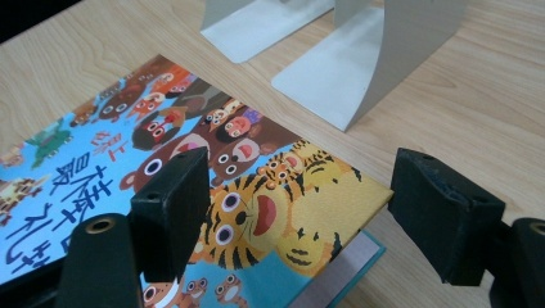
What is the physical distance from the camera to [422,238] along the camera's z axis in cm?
8.2

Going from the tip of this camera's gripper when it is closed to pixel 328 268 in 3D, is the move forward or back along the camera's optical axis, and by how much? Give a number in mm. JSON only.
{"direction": "forward", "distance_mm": 33}

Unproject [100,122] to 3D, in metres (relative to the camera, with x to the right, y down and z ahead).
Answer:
(-0.150, -0.027, 0.243)

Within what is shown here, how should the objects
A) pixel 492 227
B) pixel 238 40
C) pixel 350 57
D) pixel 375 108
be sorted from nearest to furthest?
1. pixel 492 227
2. pixel 375 108
3. pixel 350 57
4. pixel 238 40

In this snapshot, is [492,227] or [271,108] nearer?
[492,227]

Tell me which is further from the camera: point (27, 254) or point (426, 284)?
point (27, 254)

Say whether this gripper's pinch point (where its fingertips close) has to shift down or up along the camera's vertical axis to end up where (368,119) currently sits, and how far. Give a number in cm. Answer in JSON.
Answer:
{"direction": "up", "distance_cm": 3.0}

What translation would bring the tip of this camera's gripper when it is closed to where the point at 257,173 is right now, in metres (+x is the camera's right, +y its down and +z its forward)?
(-0.018, 0.006, 0.061)

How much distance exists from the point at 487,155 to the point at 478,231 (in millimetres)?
124

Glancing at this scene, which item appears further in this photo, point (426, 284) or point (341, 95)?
point (341, 95)

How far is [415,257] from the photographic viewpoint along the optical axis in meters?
0.14

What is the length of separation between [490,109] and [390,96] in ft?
0.20

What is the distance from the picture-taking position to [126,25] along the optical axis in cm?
35.8

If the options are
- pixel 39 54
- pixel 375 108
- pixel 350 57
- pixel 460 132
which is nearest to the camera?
pixel 460 132

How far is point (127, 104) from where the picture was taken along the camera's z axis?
0.25 m

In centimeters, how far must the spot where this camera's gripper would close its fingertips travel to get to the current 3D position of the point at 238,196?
6.4

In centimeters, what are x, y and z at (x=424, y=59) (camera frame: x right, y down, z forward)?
(11.8, -7.3, 21.4)

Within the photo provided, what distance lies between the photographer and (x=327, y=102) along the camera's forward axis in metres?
0.21

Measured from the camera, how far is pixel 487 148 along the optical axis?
165 millimetres

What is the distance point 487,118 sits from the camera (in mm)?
176

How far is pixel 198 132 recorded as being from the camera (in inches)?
8.22

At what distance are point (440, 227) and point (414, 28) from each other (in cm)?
14.4

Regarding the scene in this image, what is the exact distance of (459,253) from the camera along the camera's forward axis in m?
0.07

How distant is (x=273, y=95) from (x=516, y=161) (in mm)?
163

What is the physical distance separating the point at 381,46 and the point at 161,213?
0.15 meters

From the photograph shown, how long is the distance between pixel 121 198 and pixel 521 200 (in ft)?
0.78

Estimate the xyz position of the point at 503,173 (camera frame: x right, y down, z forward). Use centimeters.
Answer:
(12.9, 1.1, 15.5)
